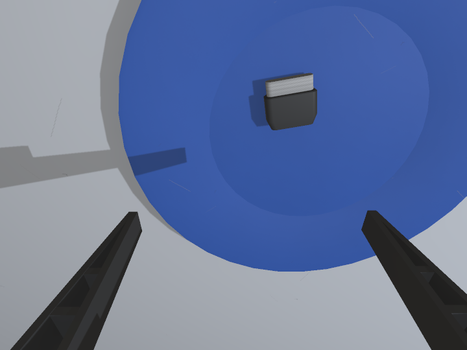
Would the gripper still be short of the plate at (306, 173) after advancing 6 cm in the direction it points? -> Yes.
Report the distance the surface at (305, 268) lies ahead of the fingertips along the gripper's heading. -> About 7.9 cm.
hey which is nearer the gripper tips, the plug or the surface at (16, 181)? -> The plug.
